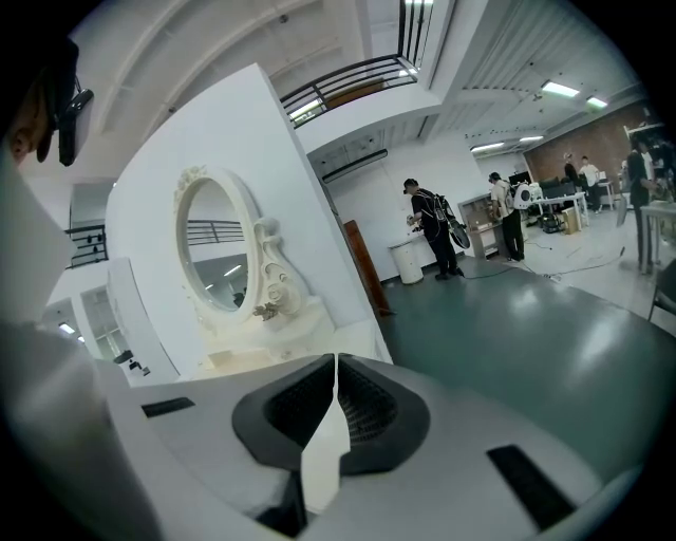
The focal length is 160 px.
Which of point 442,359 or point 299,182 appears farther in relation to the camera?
point 442,359

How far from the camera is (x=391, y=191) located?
2761 mm

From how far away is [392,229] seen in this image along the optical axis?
2.857 m

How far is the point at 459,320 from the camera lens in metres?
1.137

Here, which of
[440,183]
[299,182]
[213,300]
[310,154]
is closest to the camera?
[299,182]

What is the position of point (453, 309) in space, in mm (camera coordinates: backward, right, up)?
(-1333, 1119, -348)

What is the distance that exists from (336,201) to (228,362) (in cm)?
303.7

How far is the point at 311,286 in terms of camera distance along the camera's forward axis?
0.497m

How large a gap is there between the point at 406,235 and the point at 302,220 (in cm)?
278.8

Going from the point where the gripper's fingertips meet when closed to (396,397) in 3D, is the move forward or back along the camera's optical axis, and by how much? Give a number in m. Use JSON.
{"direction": "back", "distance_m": 0.052}

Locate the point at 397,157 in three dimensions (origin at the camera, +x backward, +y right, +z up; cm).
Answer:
(-263.3, 116.6, 227.9)

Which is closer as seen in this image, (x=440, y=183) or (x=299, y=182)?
(x=299, y=182)

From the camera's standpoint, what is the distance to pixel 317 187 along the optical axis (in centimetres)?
47.4

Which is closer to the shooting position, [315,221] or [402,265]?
[315,221]

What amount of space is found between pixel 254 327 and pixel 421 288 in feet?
7.149

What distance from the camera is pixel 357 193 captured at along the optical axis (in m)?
2.873

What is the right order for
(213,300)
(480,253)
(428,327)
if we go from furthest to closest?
(480,253)
(428,327)
(213,300)

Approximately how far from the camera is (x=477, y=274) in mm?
1746

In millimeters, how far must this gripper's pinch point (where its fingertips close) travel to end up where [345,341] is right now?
334

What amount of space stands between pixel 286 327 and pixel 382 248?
2767 mm

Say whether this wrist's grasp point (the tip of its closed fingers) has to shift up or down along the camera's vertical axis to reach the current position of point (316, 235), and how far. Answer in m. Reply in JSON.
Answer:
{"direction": "up", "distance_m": 0.167}

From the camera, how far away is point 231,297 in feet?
1.954

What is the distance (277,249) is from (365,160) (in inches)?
105.41

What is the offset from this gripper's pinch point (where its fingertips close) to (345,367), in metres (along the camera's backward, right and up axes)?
(0.015, 0.012, -0.006)

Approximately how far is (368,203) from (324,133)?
148.5 centimetres

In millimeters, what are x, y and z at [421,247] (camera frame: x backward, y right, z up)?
(-2720, 1537, 471)

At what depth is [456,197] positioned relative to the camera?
2.529m
